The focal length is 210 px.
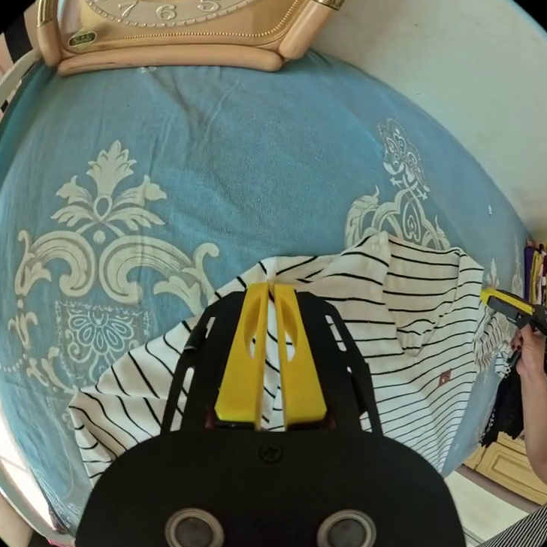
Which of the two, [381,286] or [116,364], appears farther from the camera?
[381,286]

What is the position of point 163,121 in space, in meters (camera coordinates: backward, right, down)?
(-0.155, -0.102, -0.146)

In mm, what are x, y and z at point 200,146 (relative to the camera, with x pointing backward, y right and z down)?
(-166, -64, -114)

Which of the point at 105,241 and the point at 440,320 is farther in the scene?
the point at 440,320

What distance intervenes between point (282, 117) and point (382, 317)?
233 mm

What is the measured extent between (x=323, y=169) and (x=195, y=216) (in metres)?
0.132

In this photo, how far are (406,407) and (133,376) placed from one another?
0.326 m

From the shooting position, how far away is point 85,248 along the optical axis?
137 mm

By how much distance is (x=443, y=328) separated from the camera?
24.9 centimetres

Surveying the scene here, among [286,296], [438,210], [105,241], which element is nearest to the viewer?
[286,296]

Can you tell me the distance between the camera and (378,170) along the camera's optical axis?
0.220 m

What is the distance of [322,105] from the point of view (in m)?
0.201

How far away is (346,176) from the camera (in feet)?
0.676

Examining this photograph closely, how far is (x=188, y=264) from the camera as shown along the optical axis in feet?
0.537

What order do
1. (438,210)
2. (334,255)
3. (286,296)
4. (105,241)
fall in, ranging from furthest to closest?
(438,210) > (334,255) > (105,241) > (286,296)

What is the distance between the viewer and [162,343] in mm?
140

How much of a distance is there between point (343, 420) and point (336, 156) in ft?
0.758

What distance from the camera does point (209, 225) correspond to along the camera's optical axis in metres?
0.168

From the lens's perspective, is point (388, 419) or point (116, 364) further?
point (388, 419)

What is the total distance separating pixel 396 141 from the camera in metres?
0.232

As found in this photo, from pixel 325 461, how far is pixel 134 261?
0.587 ft

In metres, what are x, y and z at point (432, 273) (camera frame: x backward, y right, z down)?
(-0.242, 0.217, -0.004)

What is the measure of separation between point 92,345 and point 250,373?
0.165 metres
